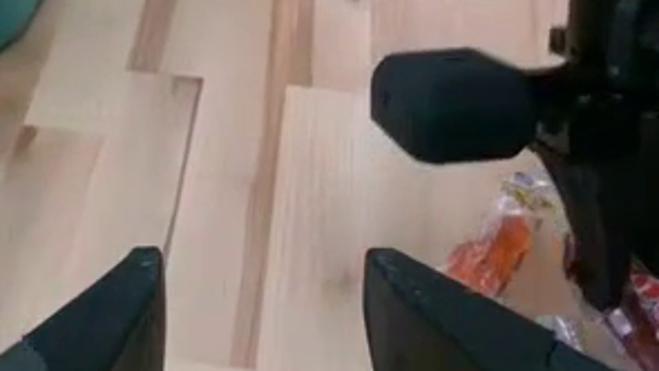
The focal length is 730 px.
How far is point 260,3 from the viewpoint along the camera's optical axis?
0.41 metres

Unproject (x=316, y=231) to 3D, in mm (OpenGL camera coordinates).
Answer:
(-8, -21, -332)

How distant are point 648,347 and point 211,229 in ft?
0.58

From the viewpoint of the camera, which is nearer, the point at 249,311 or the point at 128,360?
the point at 128,360

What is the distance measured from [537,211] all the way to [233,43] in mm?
176

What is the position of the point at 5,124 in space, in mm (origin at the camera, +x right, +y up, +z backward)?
(-164, 31, -345)

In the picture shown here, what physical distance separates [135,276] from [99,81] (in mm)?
301

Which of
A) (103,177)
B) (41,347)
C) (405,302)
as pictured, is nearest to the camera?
(41,347)

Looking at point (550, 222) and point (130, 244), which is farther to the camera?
point (550, 222)

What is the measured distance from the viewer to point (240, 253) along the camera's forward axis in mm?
321

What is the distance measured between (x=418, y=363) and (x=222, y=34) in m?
0.33

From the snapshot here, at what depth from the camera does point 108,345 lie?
0.07 meters

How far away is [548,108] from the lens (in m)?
0.26

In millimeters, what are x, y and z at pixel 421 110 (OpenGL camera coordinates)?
(27, 23, -233)

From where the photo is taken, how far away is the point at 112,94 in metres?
0.36

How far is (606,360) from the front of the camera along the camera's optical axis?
1.028 ft

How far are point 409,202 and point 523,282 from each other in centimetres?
5.9

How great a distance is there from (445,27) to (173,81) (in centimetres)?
15.6

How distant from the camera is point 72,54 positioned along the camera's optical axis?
0.38 metres

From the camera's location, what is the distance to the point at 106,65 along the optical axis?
1.230 feet

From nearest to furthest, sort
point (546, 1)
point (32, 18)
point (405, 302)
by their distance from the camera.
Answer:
point (405, 302), point (32, 18), point (546, 1)

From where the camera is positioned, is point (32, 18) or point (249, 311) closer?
point (249, 311)

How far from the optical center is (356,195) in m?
0.35
